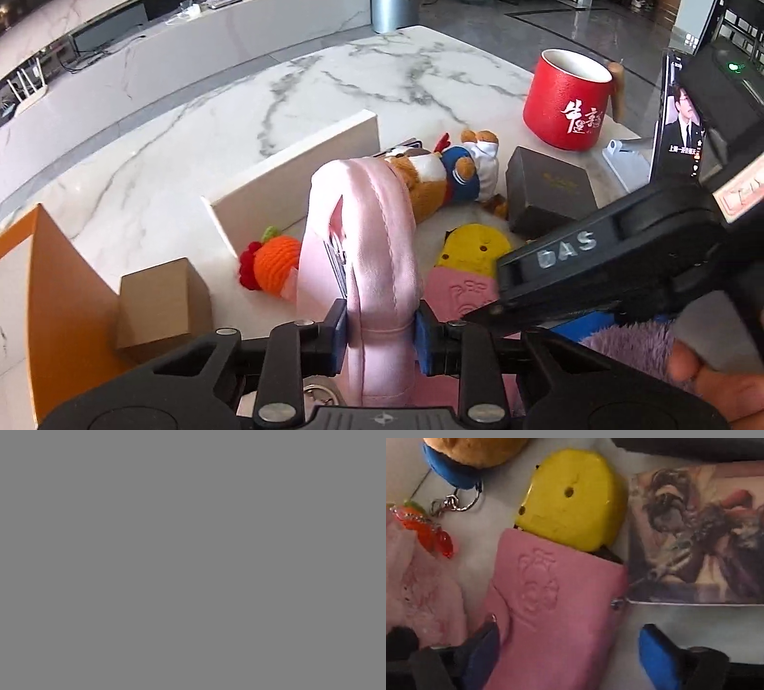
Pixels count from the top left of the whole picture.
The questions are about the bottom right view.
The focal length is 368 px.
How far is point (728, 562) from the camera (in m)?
0.135
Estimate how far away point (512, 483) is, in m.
0.232
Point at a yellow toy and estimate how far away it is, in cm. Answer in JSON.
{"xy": [571, 501], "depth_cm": 18.3}
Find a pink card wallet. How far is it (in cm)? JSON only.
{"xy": [552, 602], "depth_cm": 17.9}
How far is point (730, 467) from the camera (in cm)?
14.0
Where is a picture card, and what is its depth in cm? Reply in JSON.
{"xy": [733, 533], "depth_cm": 13.6}
